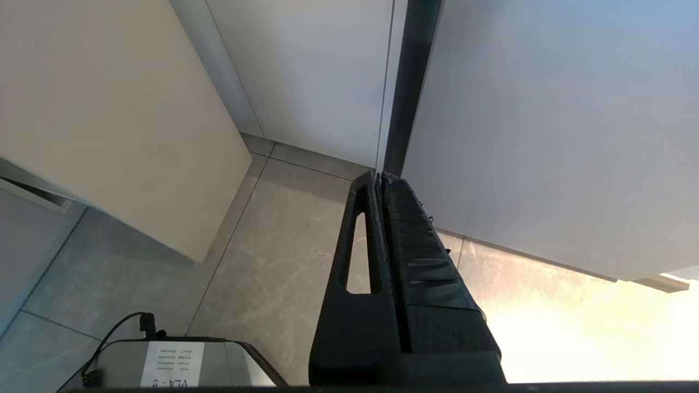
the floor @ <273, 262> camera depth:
90 centimeters.
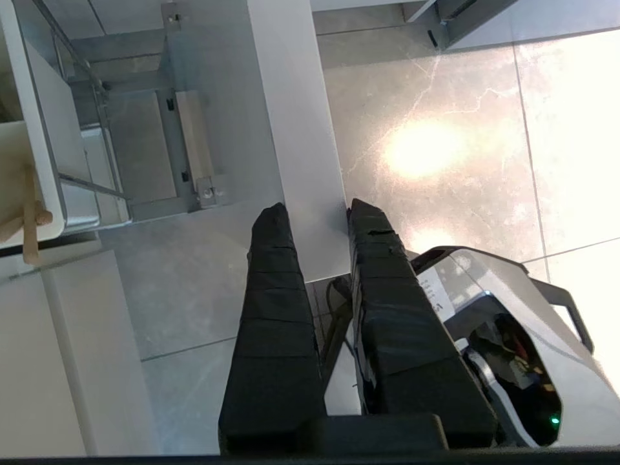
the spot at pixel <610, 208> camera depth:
112 centimeters.
